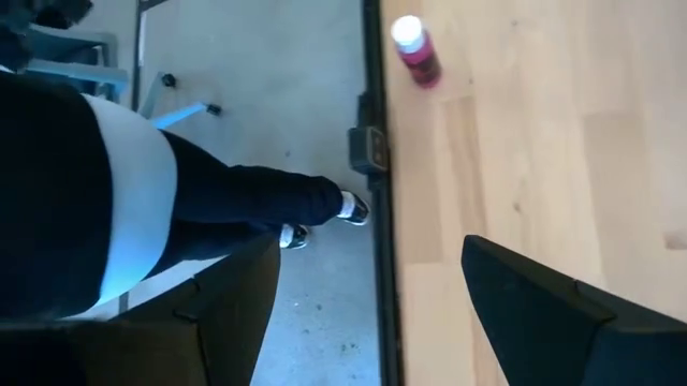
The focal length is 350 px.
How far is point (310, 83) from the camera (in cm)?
149.1
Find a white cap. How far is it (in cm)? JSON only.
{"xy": [406, 28], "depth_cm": 31.7}
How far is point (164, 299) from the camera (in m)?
0.066
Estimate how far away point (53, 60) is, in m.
1.218
